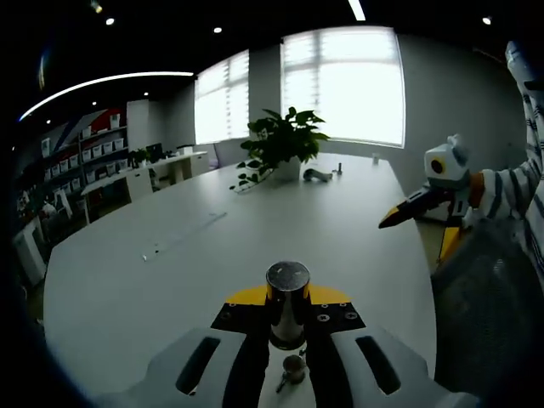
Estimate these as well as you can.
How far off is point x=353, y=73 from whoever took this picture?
Roughly 177.6 cm.

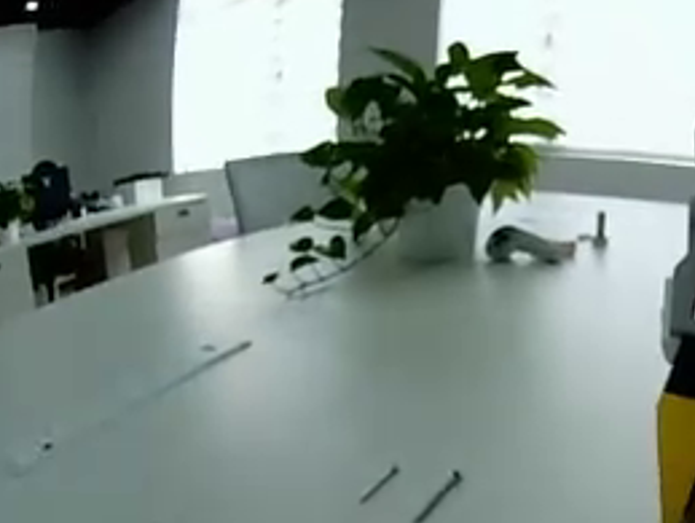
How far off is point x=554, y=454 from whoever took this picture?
Roughly 32.8 cm.

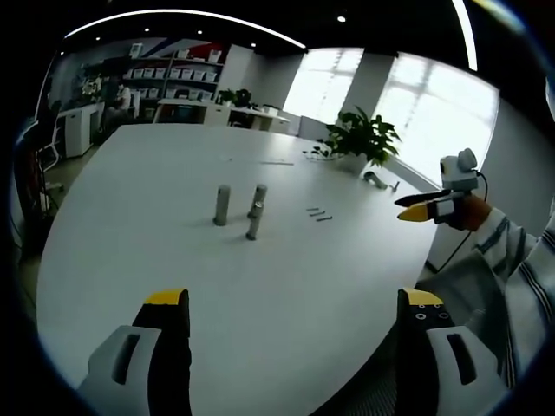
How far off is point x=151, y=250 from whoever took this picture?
Roughly 19.1 cm.

